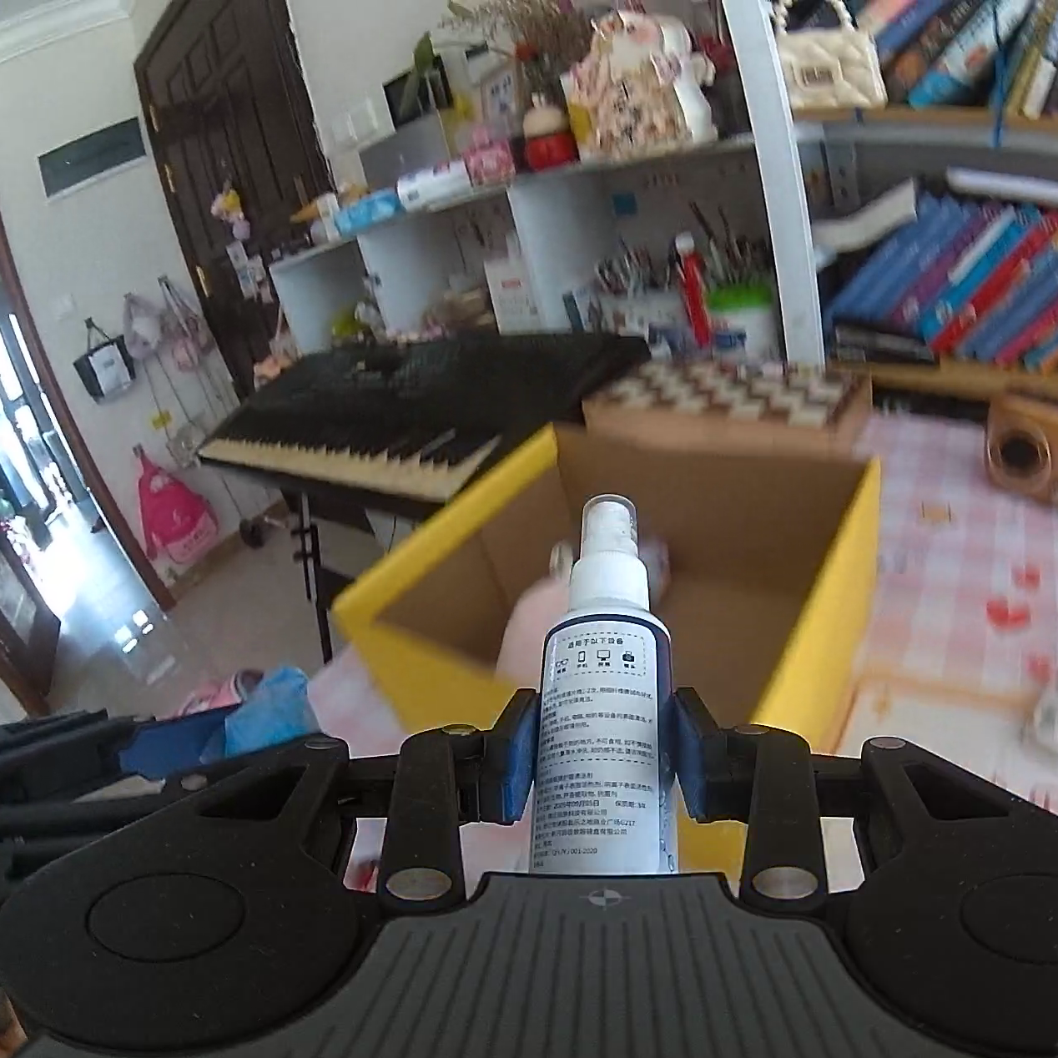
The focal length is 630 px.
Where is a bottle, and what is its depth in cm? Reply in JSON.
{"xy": [605, 702], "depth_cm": 12.3}
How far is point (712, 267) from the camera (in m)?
0.810
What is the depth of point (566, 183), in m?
0.834
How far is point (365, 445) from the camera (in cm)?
80.2
